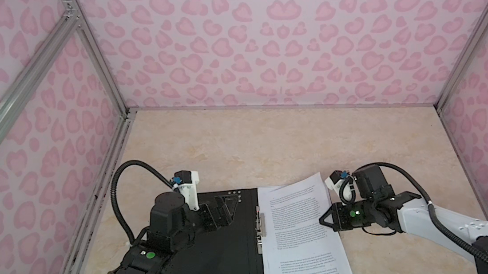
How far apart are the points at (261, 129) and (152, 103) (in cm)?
43.5
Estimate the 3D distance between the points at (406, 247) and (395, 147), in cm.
35.3
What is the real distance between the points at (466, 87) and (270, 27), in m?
0.699
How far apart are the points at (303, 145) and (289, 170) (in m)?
0.120
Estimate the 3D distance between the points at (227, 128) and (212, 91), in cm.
15.2
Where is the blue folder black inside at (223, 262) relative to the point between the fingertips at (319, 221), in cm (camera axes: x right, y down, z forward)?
-25.6, 10.7, -1.0
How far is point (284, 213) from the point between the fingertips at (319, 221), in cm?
11.3
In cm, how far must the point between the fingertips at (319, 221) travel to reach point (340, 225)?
11.3
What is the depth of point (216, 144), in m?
1.133
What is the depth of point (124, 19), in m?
0.992
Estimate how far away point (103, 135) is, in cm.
115.5
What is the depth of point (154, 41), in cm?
105.6
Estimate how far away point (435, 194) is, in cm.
100.1
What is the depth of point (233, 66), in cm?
113.4
